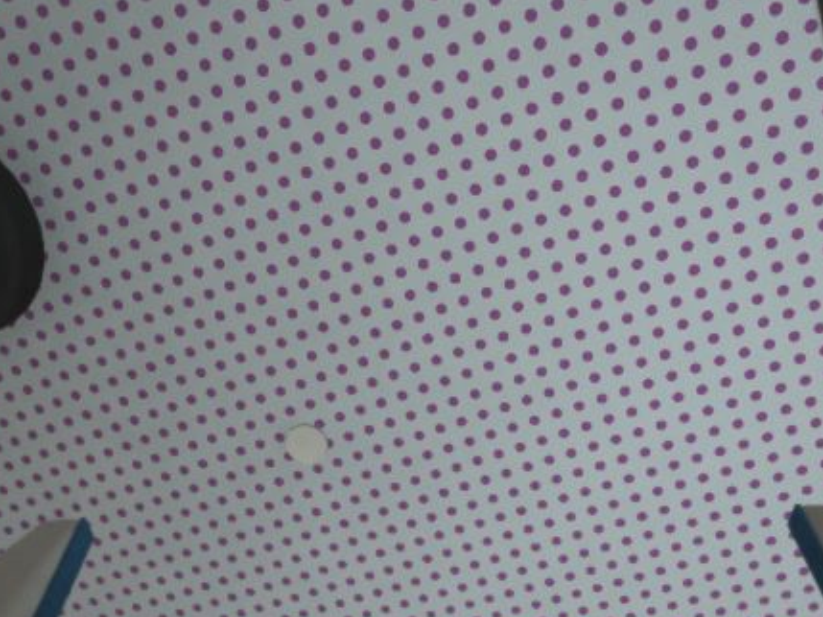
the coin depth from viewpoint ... 344 millimeters.
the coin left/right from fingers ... Left 58 millimeters.
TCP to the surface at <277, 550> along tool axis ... 163 millimeters.
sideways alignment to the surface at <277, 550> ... Left 76 millimeters.
